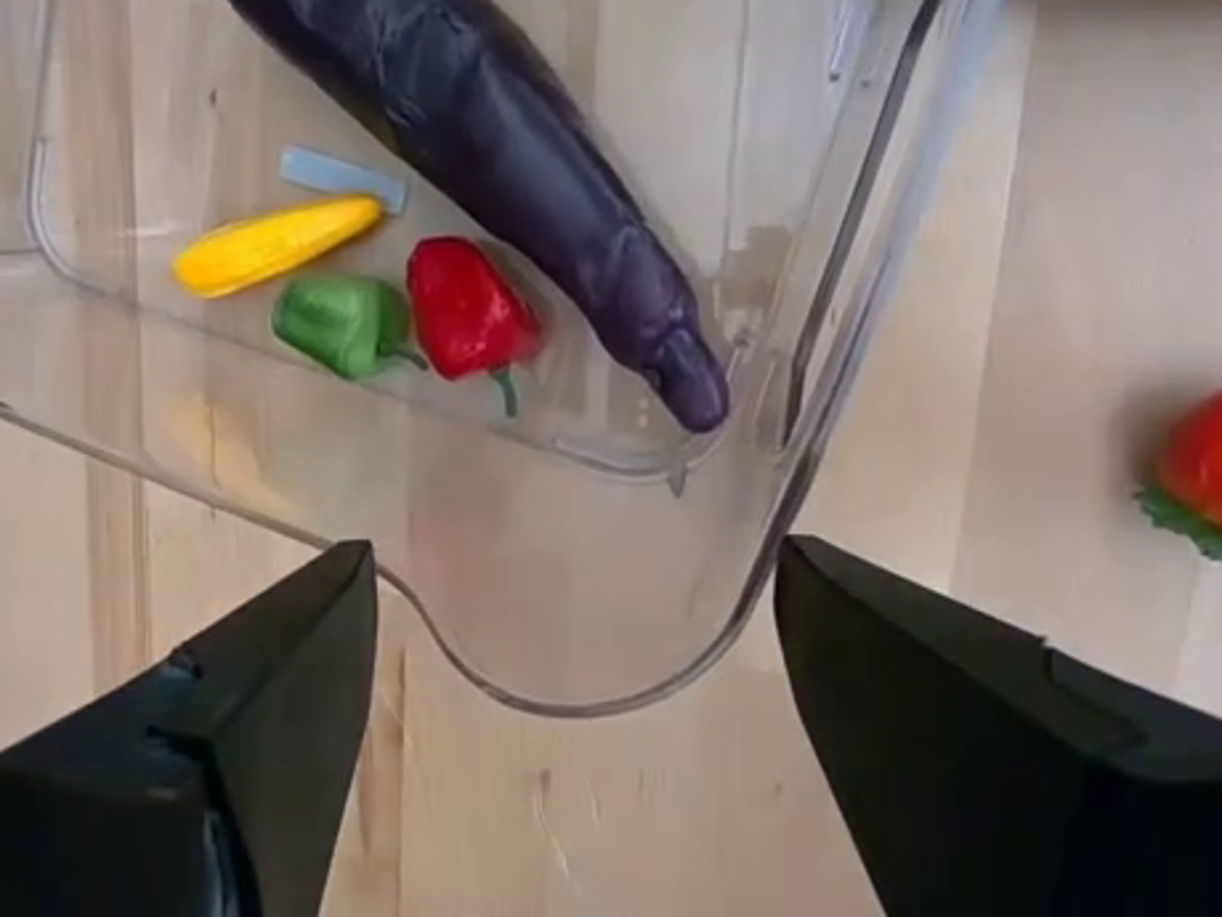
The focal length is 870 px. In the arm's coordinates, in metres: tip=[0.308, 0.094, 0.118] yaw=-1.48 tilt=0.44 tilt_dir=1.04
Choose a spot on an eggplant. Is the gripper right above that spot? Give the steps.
Eggplant: pixel (389, 27)
Going straight down, the gripper lands at: (698, 464)
Offset right in the image ~ -0.063 m
Offset up in the image ~ 0.100 m
Image right, in the arm's axes = (cos(yaw), sin(yaw)) = (cos(-1.48), sin(-1.48)) = (0.091, -0.996)
Image up, in the arm's axes = (-sin(yaw), cos(yaw)) = (0.996, 0.091)
Move = offset right * image right + offset up * image up = -0.063 * (0.091, -0.996) + 0.100 * (0.996, 0.091) = (0.094, 0.072) m
Goal = tip + move = (0.308, 0.094) + (0.094, 0.072) = (0.402, 0.166) m
Distance to move = sqrt(0.094**2 + 0.072**2) = 0.118 m
Lined up (within 0.02 m)? 0.118 >= 0.02, so no
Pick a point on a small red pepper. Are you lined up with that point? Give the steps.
Small red pepper: pixel (476, 322)
Going straight down, the gripper lands at: (698, 464)
Offset right in the image ~ -0.052 m
Offset up in the image ~ 0.036 m
Image right, in the arm's axes = (cos(yaw), sin(yaw)) = (cos(-1.48), sin(-1.48)) = (0.091, -0.996)
Image up, in the arm's axes = (-sin(yaw), cos(yaw)) = (0.996, 0.091)
Move = offset right * image right + offset up * image up = -0.052 * (0.091, -0.996) + 0.036 * (0.996, 0.091) = (0.031, 0.055) m
Goal = tip + move = (0.308, 0.094) + (0.031, 0.055) = (0.339, 0.149) m
Distance to move = sqrt(0.031**2 + 0.055**2) = 0.063 m
Lined up (within 0.02 m)? 0.063 >= 0.02, so no
